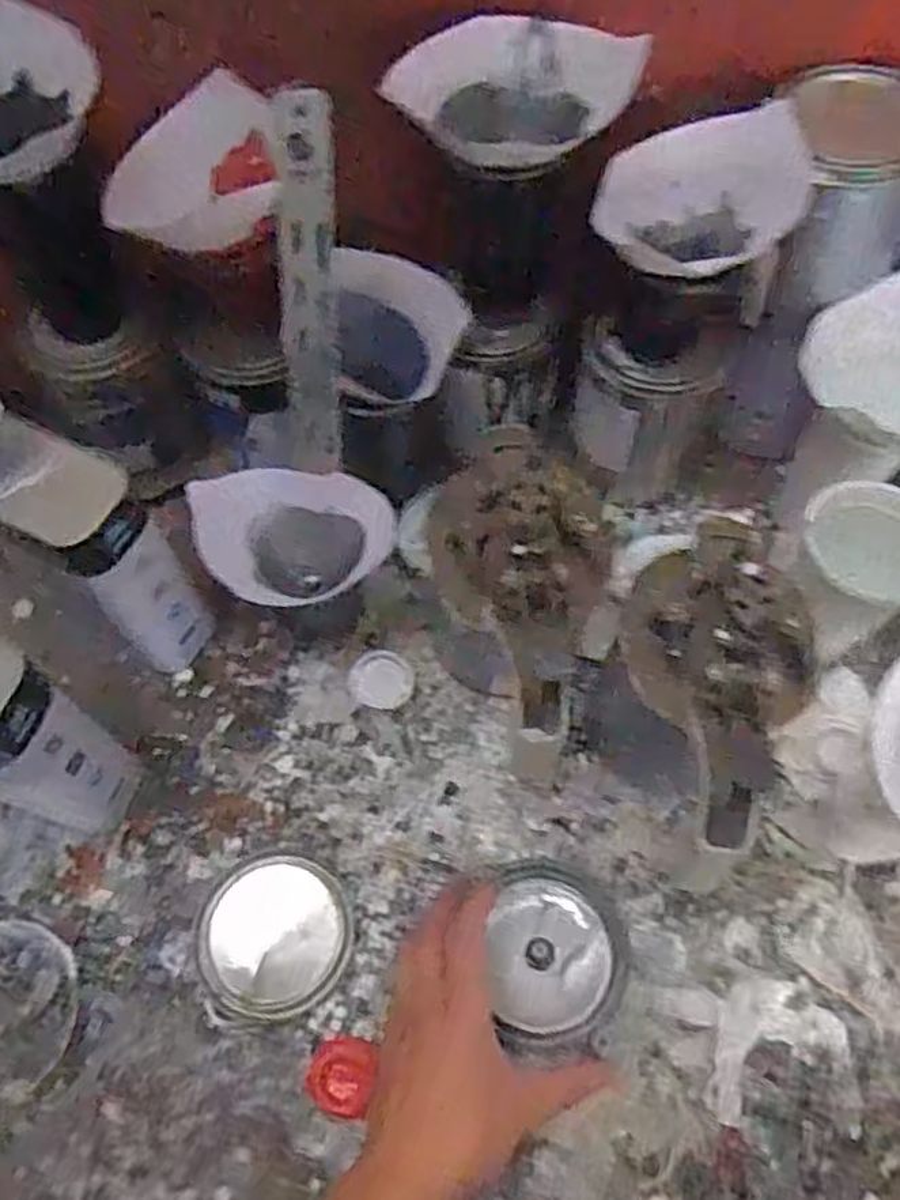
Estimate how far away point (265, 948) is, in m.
0.546
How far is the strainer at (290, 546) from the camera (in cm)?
58.7
